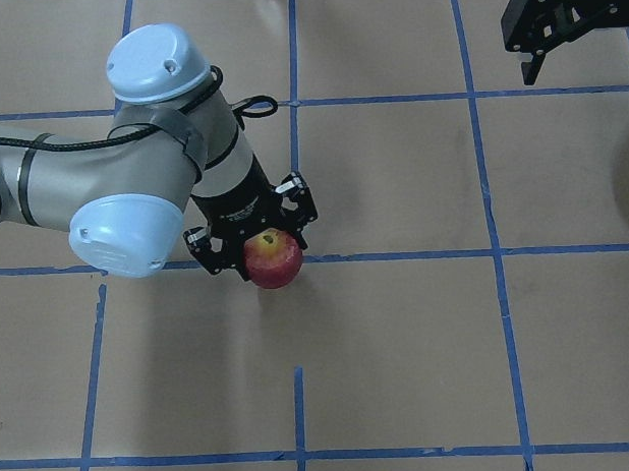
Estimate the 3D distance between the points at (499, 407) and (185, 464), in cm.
35.5
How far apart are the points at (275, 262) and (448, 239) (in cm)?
23.6
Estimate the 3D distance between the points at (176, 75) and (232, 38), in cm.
52.7
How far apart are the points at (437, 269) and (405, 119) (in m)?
0.222
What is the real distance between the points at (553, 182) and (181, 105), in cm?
55.4
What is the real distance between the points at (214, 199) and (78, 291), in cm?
30.0
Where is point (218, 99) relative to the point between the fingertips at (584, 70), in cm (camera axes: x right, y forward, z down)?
-29.4, 2.2, 1.7
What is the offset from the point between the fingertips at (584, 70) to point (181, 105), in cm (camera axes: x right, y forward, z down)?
-31.9, -1.4, 3.1
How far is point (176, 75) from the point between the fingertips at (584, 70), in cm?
32.3
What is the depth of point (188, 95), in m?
0.556
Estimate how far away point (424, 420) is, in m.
0.793
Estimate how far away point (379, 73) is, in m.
0.993
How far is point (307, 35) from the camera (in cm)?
103.2
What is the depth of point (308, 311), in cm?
85.6
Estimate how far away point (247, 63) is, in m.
1.018
